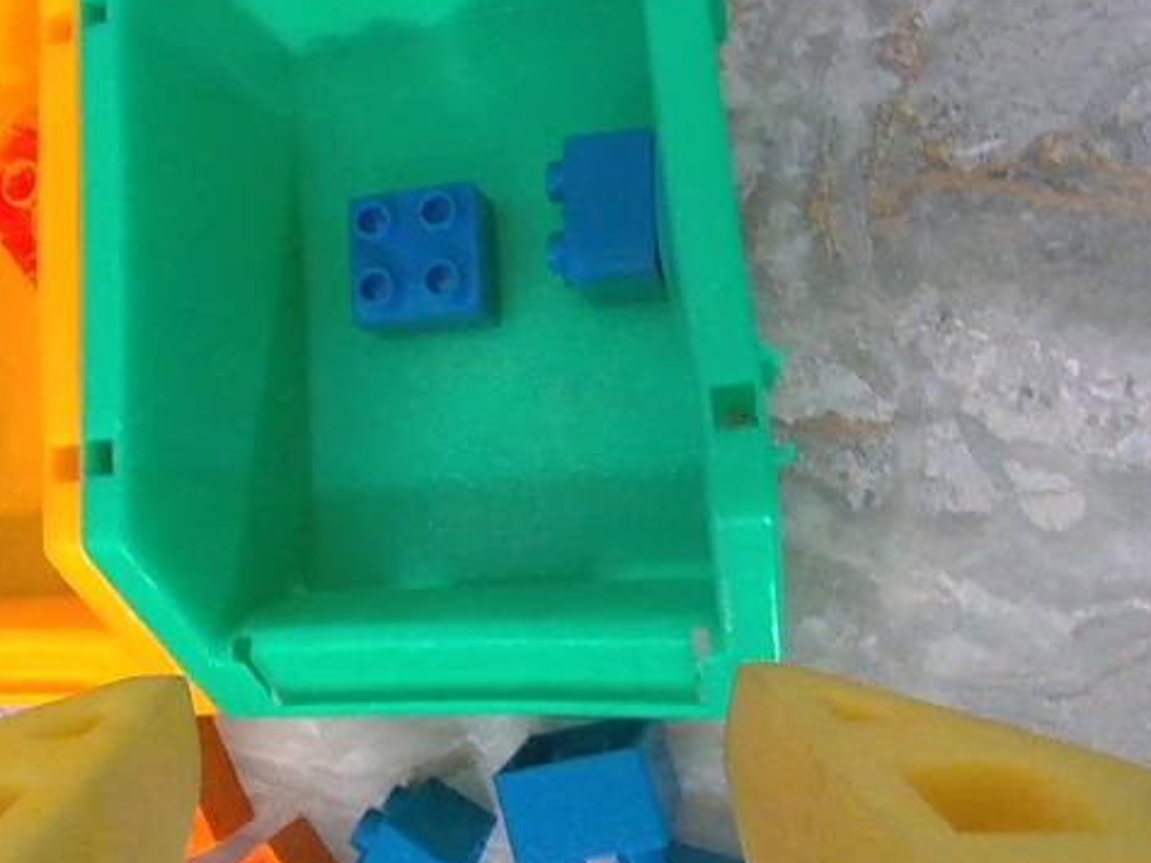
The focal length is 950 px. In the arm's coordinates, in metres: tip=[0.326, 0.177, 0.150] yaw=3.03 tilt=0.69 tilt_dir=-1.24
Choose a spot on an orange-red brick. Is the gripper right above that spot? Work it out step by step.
Orange-red brick: at (10, 195)
Going straight down, the gripper lands at: (620, 622)
Offset right in the image ≈ -0.164 m
Offset up in the image ≈ 0.109 m
Image right, in the arm's axes = (cos(yaw), sin(yaw)) = (cos(3.03), sin(3.03)) = (-0.994, 0.111)
Image up, in the arm's axes = (-sin(yaw), cos(yaw)) = (-0.111, -0.994)
Move = offset right × image right + offset up × image up = -0.164 × (-0.994, 0.111) + 0.109 × (-0.111, -0.994) = (0.151, -0.127) m
New position = tip + move = (0.326, 0.177) + (0.151, -0.127) = (0.477, 0.050) m
Length of the move = √(0.151² + (-0.127)²) = 0.197 m
Lined up (within 0.02 m)? 0.197 ≥ 0.02, so no
